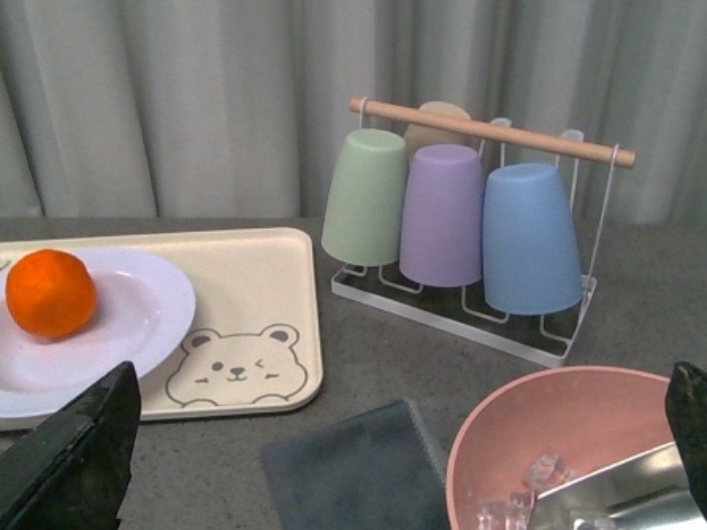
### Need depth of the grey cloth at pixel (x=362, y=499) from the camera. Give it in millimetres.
426 mm.

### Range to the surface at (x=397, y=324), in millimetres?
594 mm.

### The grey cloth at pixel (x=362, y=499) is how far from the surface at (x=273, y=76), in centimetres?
44.8 cm.

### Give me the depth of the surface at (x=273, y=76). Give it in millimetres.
676 mm.

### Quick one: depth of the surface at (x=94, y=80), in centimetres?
66.0 cm.

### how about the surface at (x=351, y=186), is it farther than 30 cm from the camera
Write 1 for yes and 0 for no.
1

